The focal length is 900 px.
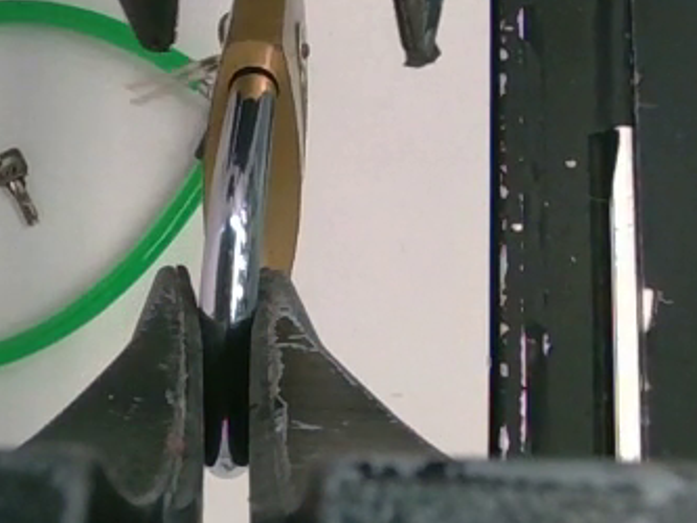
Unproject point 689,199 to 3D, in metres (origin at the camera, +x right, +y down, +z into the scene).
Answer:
(0.151, -0.029, 0.421)

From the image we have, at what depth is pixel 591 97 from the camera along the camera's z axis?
42.9 cm

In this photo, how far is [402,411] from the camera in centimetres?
41.6

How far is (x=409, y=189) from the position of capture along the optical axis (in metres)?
0.428

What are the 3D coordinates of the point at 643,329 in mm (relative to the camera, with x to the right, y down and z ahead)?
(127, 28, 415)

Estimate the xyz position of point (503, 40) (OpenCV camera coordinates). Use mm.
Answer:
(73, -106, 434)

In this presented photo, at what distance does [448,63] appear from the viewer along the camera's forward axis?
0.435 meters

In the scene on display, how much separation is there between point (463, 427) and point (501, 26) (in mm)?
189

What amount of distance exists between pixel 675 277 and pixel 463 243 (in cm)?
9.2

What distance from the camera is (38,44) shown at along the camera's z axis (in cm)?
44.1

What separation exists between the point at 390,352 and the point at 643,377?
0.358ft

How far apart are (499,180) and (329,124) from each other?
84 millimetres

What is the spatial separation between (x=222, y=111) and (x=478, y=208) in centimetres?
29.7

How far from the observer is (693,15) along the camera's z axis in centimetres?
43.1

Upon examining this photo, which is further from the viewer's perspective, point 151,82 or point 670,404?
point 151,82

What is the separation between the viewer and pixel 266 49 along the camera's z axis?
0.471ft

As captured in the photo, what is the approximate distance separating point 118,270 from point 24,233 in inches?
2.32

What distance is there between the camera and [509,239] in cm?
42.3

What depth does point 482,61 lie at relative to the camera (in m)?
0.435
